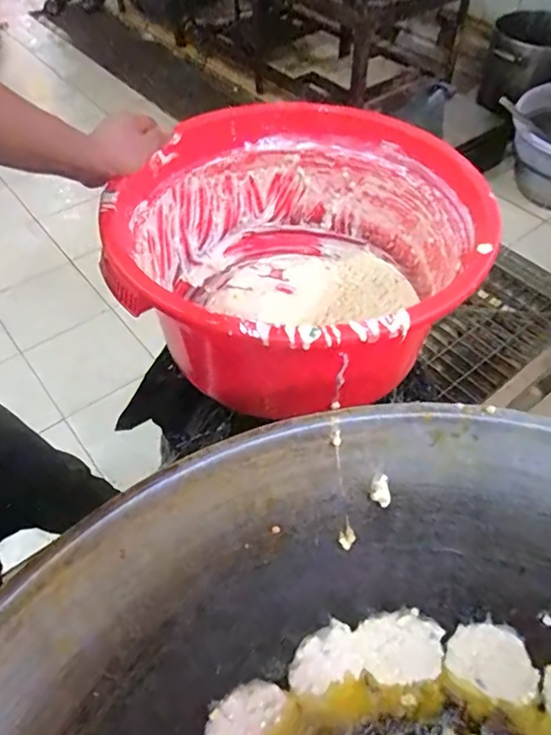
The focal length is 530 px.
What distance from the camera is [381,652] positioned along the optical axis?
0.508 meters

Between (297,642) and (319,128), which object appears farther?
(319,128)

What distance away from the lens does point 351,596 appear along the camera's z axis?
0.516 meters

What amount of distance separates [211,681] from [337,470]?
0.220m

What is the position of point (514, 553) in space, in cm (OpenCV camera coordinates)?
(22.7, 17.7, 50.2)

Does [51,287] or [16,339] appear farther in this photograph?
[51,287]

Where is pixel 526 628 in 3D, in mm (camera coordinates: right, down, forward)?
(238, 248, 501)

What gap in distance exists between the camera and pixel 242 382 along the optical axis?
24.02 inches

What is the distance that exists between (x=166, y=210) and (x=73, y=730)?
590mm

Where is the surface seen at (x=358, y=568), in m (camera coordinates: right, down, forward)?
(0.081, 0.196, 0.517)

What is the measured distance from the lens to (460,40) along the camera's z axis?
2.334 m

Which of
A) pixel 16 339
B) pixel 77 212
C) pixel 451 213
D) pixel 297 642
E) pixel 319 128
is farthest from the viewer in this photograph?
pixel 77 212

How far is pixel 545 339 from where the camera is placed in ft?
5.526

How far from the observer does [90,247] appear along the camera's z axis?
2.085 m

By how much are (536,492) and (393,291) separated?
0.368 meters

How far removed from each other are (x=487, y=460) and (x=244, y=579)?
9.78 inches

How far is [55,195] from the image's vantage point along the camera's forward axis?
211.7 centimetres

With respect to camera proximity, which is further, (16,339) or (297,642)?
(16,339)

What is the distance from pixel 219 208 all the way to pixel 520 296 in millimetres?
1397

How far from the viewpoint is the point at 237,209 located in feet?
2.663

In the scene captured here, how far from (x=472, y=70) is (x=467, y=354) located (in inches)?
53.35

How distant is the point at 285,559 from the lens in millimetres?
500

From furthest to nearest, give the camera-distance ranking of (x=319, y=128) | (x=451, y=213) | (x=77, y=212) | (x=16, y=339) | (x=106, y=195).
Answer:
(x=77, y=212), (x=16, y=339), (x=319, y=128), (x=451, y=213), (x=106, y=195)
